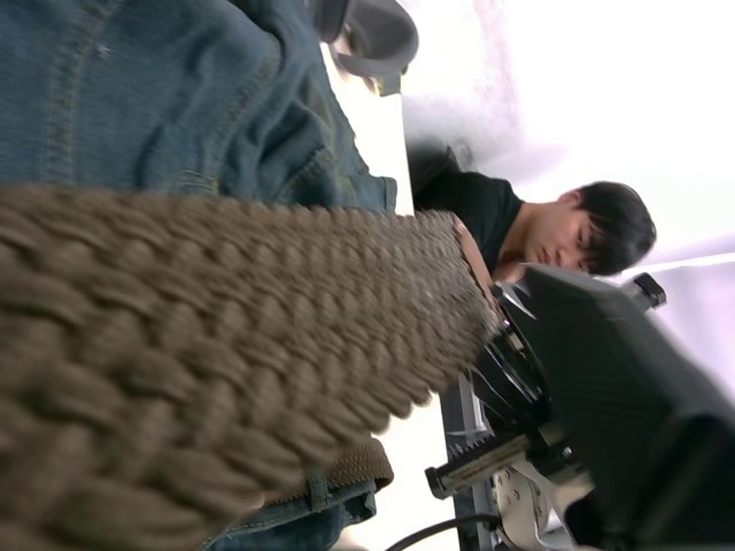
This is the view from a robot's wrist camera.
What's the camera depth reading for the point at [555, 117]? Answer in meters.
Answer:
around 0.930 m
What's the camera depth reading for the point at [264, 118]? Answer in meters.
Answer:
around 0.270 m
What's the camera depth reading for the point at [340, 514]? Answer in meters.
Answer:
around 0.262 m
